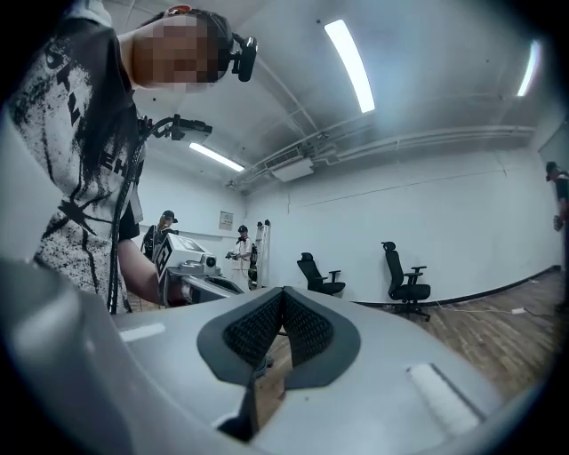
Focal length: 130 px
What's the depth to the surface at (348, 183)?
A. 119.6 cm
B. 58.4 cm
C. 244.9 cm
C. 244.9 cm

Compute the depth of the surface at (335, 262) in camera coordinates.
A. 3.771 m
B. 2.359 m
B. 2.359 m

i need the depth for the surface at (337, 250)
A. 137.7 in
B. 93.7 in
B. 93.7 in

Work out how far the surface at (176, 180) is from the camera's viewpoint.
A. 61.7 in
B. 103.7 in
B. 103.7 in

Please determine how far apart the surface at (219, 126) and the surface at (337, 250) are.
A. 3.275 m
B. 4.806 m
A. 3.275 m

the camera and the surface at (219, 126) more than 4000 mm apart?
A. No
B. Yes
A. No

